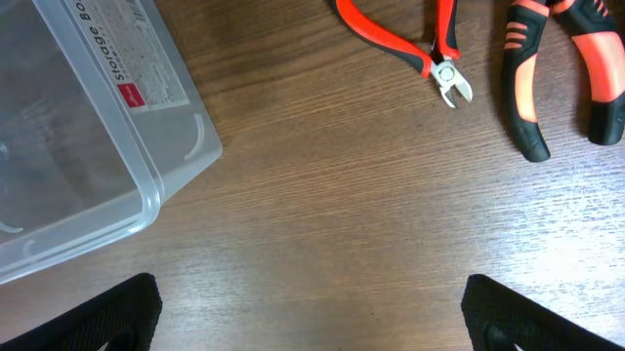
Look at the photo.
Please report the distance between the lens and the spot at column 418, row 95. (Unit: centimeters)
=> 20.3 centimetres
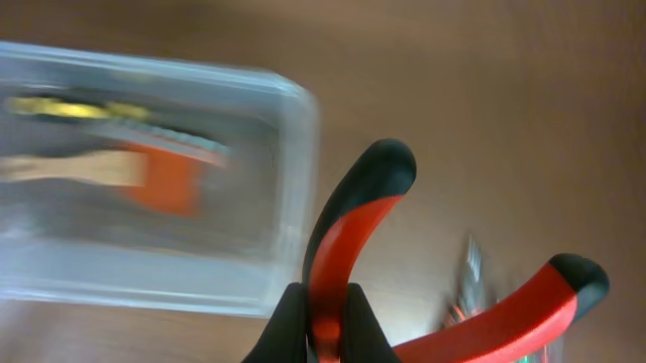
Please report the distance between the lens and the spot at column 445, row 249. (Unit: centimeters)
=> 36.4 centimetres
